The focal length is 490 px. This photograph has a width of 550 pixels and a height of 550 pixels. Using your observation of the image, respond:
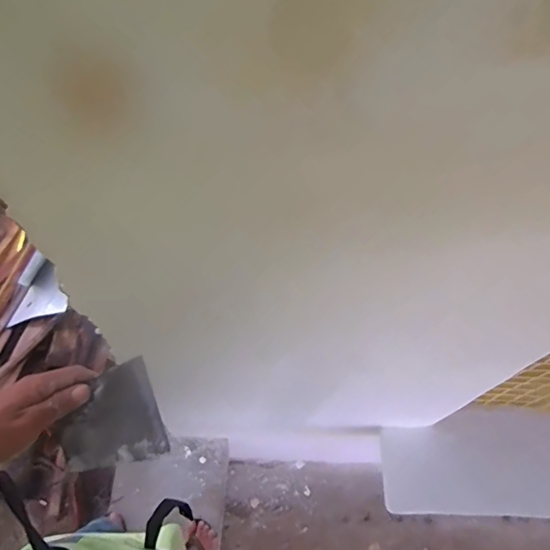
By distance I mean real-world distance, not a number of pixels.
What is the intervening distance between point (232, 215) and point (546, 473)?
3.562 ft

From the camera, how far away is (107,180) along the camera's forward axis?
20.74 inches

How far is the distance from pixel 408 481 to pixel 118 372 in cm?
97.3

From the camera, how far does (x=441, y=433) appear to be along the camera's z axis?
127.2cm

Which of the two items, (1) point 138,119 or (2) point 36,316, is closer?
(1) point 138,119

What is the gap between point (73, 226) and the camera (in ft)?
1.750

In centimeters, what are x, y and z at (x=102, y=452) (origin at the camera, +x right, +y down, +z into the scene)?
(-16.8, 17.3, 47.5)

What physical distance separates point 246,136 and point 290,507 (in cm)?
166.3

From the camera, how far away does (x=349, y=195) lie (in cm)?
62.6

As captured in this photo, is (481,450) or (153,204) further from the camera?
(481,450)

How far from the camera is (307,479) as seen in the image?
6.152 ft

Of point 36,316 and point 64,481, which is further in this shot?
point 36,316

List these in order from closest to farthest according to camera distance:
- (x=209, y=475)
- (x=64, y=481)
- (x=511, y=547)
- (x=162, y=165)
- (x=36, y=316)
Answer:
(x=162, y=165) → (x=209, y=475) → (x=511, y=547) → (x=64, y=481) → (x=36, y=316)

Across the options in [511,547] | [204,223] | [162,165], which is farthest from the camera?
[511,547]

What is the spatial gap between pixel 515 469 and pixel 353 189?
3.188 ft

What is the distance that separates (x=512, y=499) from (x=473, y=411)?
218mm

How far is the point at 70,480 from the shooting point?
210.0 centimetres

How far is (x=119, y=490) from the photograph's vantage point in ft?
4.584

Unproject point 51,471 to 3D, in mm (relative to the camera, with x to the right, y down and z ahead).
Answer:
(-982, 866, 2145)

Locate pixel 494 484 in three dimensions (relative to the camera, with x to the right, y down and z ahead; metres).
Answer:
(0.543, 0.518, 1.204)

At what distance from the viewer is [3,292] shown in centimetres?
253.7

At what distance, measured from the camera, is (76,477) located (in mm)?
2071

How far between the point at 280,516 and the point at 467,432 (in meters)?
0.909
